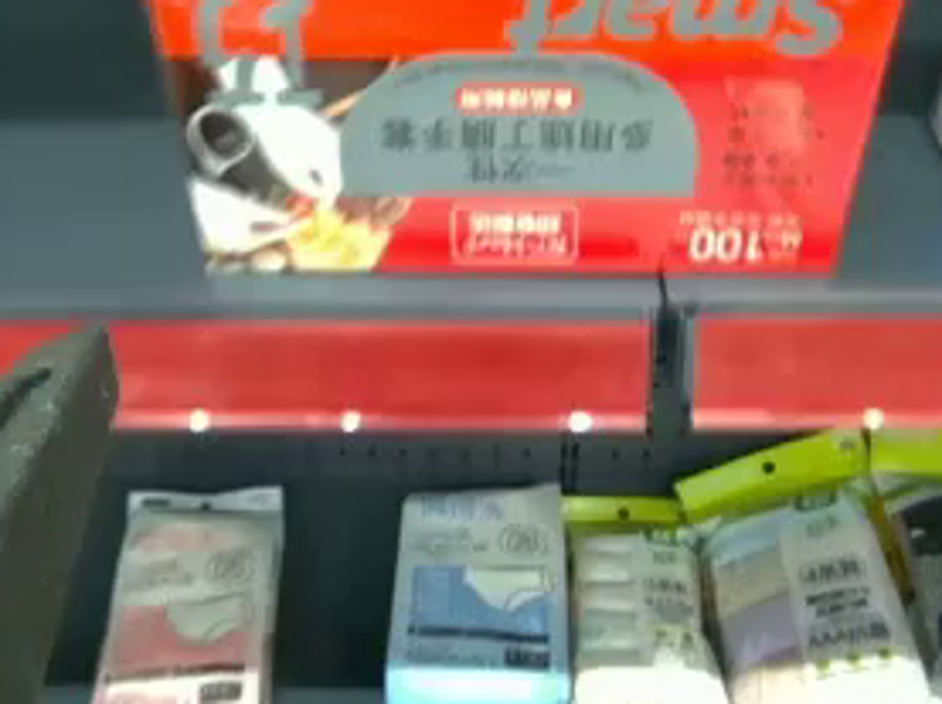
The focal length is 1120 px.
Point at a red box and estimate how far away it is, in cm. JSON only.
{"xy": [522, 76], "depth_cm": 36.0}
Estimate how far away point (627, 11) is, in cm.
34.4
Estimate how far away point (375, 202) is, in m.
0.40
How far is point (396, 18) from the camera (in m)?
0.35
